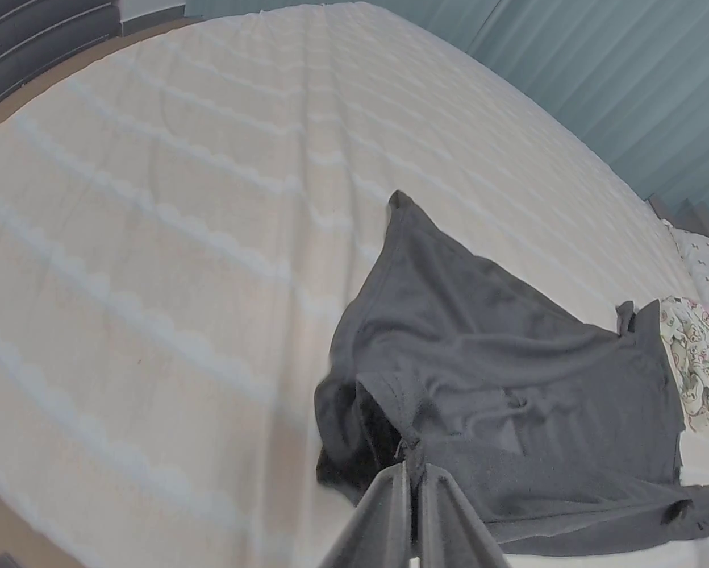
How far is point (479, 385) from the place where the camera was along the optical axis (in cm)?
20.7

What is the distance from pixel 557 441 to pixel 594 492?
0.237ft

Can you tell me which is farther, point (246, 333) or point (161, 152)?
point (161, 152)

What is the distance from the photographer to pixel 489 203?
372mm

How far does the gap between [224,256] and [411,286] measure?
0.487 feet

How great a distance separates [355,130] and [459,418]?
1.127ft

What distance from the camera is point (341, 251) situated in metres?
0.247

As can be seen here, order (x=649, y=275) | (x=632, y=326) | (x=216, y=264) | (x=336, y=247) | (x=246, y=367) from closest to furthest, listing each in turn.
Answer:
1. (x=246, y=367)
2. (x=216, y=264)
3. (x=336, y=247)
4. (x=632, y=326)
5. (x=649, y=275)

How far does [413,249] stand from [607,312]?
349mm

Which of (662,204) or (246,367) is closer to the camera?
(246,367)

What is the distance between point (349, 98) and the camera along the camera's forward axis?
0.403 m

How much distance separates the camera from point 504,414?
19.9 cm

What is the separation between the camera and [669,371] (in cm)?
31.7

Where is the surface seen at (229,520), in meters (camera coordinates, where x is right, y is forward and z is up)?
(-0.077, 0.132, -0.128)

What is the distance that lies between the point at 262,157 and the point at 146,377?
0.718ft

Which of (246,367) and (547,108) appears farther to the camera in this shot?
(547,108)

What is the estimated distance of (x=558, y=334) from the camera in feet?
0.869

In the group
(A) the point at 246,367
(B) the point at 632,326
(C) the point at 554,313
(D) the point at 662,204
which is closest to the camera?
(A) the point at 246,367

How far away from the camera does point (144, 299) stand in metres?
0.183

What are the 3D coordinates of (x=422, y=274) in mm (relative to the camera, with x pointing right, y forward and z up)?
(59, 254, 9)

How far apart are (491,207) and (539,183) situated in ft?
0.714

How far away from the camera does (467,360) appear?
21.4cm

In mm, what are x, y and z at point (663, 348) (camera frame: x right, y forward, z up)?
(536, 333, -99)
